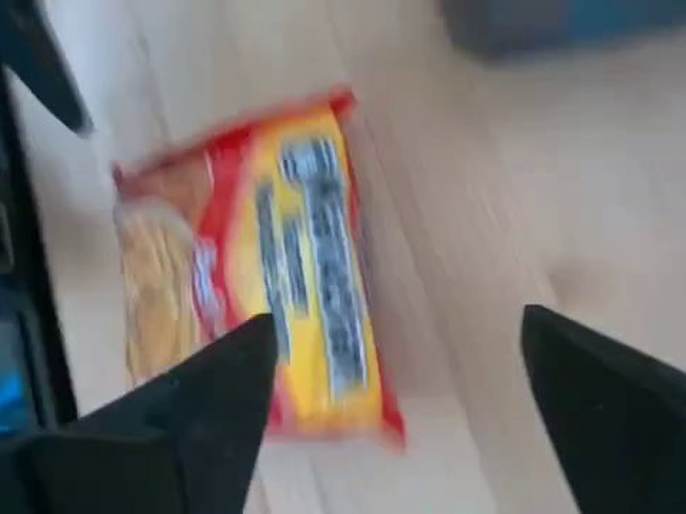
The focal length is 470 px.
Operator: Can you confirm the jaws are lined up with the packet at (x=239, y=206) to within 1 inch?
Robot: No.
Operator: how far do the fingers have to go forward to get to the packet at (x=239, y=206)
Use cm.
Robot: It's 7.8 centimetres.
